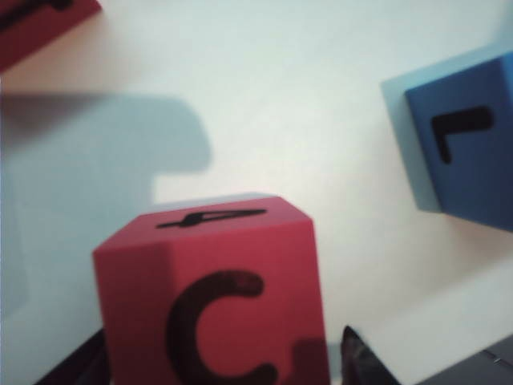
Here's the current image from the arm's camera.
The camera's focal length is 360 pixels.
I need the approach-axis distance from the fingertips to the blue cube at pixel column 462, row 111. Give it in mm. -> 43 mm
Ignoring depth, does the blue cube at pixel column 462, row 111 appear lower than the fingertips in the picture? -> no
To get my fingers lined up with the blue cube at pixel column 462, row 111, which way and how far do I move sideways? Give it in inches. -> right: 2.7 in
